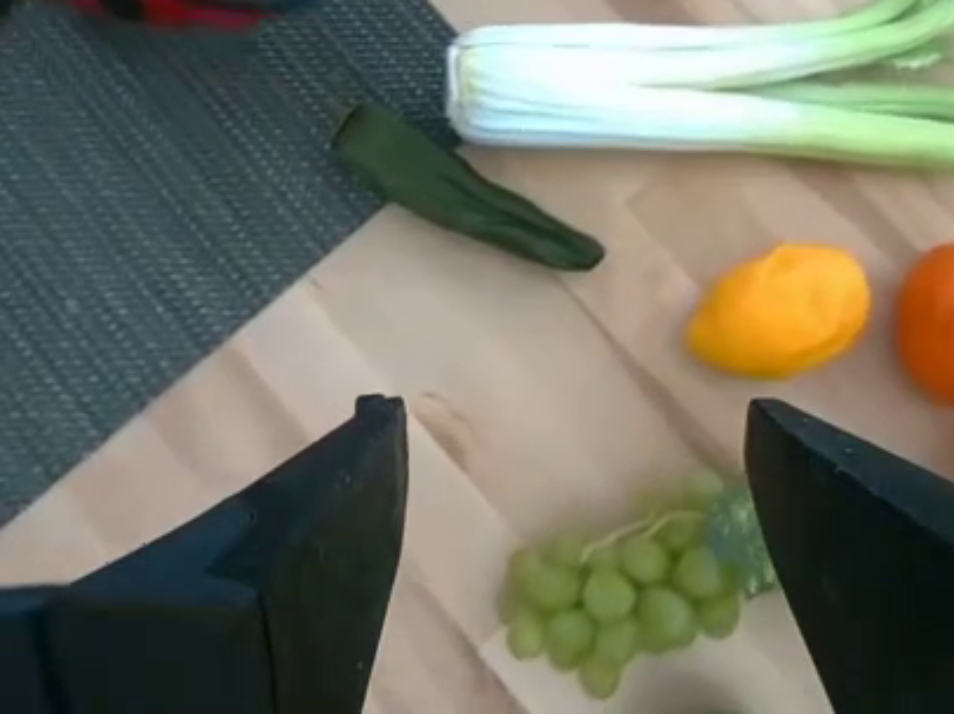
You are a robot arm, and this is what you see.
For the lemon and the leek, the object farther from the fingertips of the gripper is the leek.
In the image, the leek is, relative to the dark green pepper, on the right.
